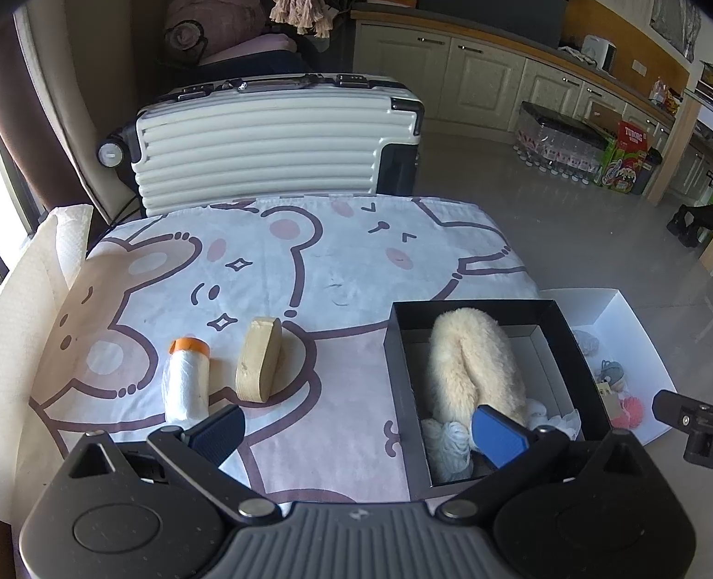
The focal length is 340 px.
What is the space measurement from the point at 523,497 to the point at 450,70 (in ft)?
4.847

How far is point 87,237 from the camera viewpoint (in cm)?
43.2

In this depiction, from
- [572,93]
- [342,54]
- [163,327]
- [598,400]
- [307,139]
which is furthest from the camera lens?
[572,93]

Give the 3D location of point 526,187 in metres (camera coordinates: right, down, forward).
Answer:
(0.620, -0.392, 1.122)

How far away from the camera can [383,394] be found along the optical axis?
0.333 meters

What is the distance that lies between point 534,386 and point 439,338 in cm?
14.6

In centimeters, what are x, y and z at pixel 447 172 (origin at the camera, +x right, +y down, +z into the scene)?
(30.8, -40.4, 110.5)

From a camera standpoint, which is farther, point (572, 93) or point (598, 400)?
point (572, 93)

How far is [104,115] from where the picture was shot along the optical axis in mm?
434

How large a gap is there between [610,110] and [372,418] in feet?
6.133

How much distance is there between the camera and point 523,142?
126.3 cm

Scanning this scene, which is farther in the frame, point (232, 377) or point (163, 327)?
point (163, 327)

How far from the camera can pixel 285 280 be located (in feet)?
1.428

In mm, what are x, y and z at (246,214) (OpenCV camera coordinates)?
(-174, -122, 523)

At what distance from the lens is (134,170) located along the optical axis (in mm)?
467

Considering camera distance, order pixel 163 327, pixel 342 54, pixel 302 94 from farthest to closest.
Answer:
pixel 342 54 > pixel 302 94 > pixel 163 327

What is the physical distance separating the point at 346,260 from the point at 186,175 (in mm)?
309

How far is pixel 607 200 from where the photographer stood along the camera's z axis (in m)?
1.220

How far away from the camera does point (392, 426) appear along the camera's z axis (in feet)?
1.017

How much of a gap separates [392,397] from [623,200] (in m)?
1.668

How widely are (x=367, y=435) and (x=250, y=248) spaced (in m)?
0.311

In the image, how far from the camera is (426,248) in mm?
504

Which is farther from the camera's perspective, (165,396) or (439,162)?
(439,162)
